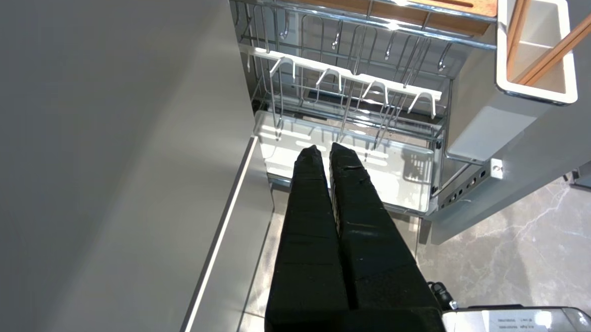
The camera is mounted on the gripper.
<question>Judging from the image, how far is the chopsticks at [519, 25] from the spot at [365, 143]?
A) 23.6 centimeters B) 45.5 centimeters</question>
<answer>B</answer>
<question>Judging from the image, how far is the spot at [451, 153] from the spot at [506, 281]?
A) 50.3 centimeters B) 86.9 centimeters</question>
<answer>A</answer>
<question>Judging from the image, how far is the spot at [186, 196] from the spot at [121, 217]?
A) 4.7 centimeters B) 9.1 centimeters C) 17.5 centimeters</question>
<answer>B</answer>
<question>Judging from the image, how far is the spot at [87, 90] from the spot at [377, 154]?
A) 68.4 centimeters B) 142.7 centimeters</question>
<answer>A</answer>
<question>What's the camera depth reading for the chopsticks at [519, 25]?
A) 34.6 centimeters B) 57.2 centimeters</question>
<answer>A</answer>
<question>At what distance from the camera does the spot at [87, 90] appear?
A) 8.4 centimeters B) 15.4 centimeters</question>
<answer>B</answer>
<question>Along the viewing direction, how far away is the spot at [365, 143]?
A) 45.8 centimeters B) 26.7 centimeters C) 134.2 centimeters D) 78.4 centimeters</question>
<answer>D</answer>
